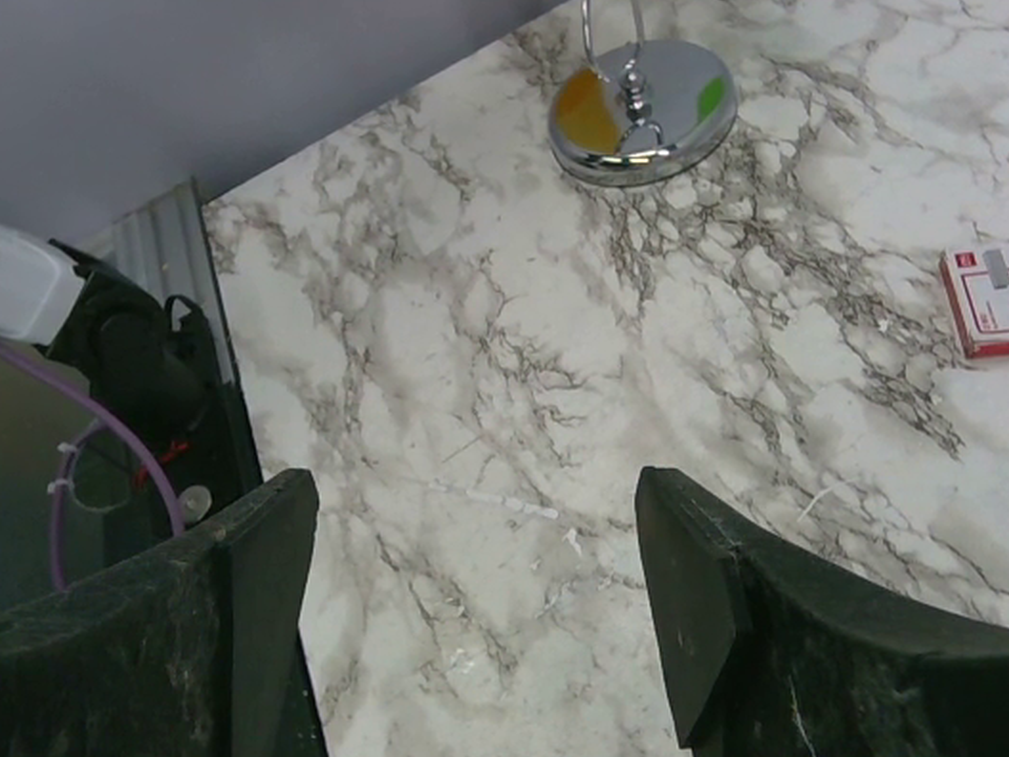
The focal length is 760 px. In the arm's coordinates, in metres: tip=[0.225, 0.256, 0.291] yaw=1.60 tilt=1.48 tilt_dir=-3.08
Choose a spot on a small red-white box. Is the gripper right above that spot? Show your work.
Small red-white box: pixel (988, 287)
Spot straight below the gripper: (655, 721)
Offset right in the picture ≈ 0.215 m
Offset up in the picture ≈ 0.207 m
Picture right, in the arm's axes = (cos(yaw), sin(yaw)) = (cos(1.60), sin(1.60)) = (-0.029, 1.000)
Picture up, in the arm's axes = (-sin(yaw), cos(yaw)) = (-1.000, -0.029)
Move = offset right · picture right + offset up · picture up = 0.215 · (-0.029, 1.000) + 0.207 · (-1.000, -0.029) = (-0.213, 0.209) m
Goal = tip + move = (0.225, 0.256) + (-0.213, 0.209) = (0.012, 0.465) m
Length of the move = √((-0.213)² + 0.209²) = 0.298 m
Lined up (within 0.02 m)? 0.298 ≥ 0.02, so no
